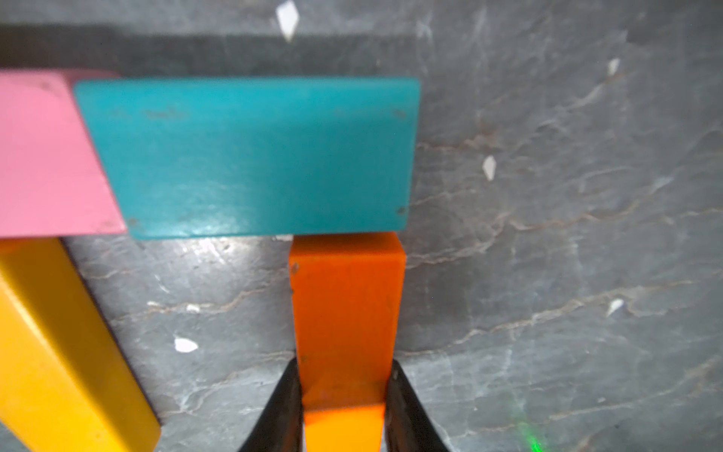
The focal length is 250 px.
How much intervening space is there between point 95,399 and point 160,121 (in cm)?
8.9

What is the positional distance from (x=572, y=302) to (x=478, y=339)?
0.035m

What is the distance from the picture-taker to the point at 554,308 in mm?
93

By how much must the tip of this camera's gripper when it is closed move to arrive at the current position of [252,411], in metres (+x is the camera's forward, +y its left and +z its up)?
(0.013, 0.042, -0.023)

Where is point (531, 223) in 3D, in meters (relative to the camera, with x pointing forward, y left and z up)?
(0.076, -0.055, 0.001)

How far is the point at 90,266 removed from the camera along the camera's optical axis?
7.3 centimetres

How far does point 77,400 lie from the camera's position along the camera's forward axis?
0.077 metres

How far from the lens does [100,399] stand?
0.264 feet

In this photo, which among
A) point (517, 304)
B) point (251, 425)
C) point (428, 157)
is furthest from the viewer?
point (251, 425)

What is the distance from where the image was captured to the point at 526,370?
108 mm

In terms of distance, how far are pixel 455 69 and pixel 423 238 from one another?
0.041 metres

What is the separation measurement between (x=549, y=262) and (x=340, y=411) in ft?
0.275

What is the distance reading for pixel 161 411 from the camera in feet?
0.341

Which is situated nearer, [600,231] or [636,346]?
[600,231]

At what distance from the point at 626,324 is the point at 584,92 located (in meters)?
0.092

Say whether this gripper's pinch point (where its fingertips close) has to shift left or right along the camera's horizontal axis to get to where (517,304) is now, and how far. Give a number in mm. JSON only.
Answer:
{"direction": "right", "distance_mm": 59}

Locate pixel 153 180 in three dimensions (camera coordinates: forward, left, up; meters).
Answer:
(0.050, 0.039, 0.008)

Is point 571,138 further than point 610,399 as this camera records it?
No

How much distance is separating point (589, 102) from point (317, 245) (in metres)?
0.075

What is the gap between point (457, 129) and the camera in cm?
6.3

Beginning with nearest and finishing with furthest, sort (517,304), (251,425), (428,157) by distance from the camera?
(428,157)
(517,304)
(251,425)

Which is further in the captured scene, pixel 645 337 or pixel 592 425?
pixel 592 425

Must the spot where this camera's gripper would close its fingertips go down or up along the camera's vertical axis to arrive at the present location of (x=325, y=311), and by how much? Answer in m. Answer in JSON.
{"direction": "up", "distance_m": 0.029}

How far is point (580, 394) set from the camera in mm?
119

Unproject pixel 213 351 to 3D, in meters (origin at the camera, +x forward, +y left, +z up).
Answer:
(0.091, 0.049, -0.042)

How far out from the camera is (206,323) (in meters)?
0.085

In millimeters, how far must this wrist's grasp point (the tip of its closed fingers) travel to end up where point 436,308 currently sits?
38
